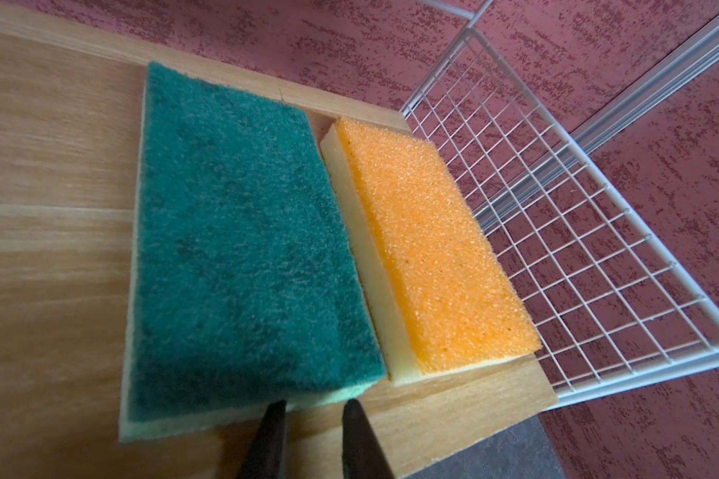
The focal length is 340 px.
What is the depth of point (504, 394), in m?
0.150
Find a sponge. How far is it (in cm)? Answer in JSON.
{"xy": [451, 319], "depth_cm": 13.0}
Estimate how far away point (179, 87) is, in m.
0.131
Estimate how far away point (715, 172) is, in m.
0.443
